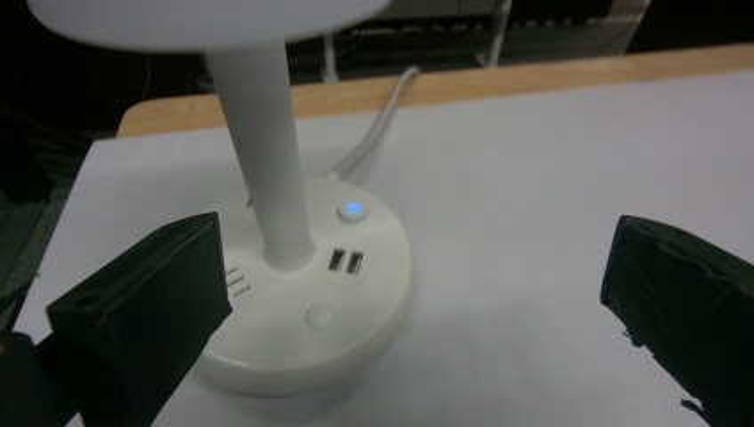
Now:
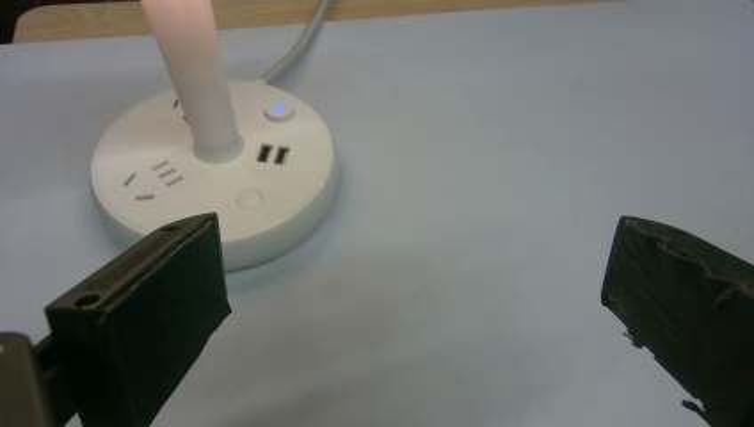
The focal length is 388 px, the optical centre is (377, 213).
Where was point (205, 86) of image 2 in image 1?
[282, 198]
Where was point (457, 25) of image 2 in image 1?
[534, 108]
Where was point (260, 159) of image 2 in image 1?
[332, 266]
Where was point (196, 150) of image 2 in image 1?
[266, 254]
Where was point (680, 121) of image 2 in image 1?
out of view
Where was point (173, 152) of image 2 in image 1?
[243, 256]
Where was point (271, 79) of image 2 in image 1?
[343, 172]
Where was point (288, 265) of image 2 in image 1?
[356, 390]
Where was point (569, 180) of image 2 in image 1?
hidden
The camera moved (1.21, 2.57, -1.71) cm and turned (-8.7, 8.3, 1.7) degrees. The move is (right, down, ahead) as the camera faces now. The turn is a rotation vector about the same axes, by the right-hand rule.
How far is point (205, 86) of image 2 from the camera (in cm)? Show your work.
Same point in image 1: (282, 198)
Lens distortion: small
Corrected for the turn = (282, 198) rotated by (8.7, -8.3, -1.7) degrees = (216, 140)
Disparity in y = 140 - 86 = 54 px
Pixels from centre = 140 - 213 = -73 px
Depth = (focal length * move down - pixels from centre * move ahead) / disparity = (388 * 2.57 - (-73) * (-1.71)) / 54 = (997.16 - 124.83) / 54 = 872.33 / 54 = 16.2 cm
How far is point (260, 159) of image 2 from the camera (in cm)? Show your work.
Same point in image 1: (332, 266)
Lens distortion: small
Corrected for the turn = (332, 266) rotated by (8.7, -8.3, -1.7) degrees = (275, 209)
Disparity in y = 209 - 159 = 50 px
Pixels from centre = 209 - 213 = -4 px
Depth = (focal length * move down - pixels from centre * move ahead) / disparity = (388 * 2.57 - (-4) * (-1.71)) / 50 = (997.16 - 6.84) / 50 = 990.32 / 50 = 19.8 cm
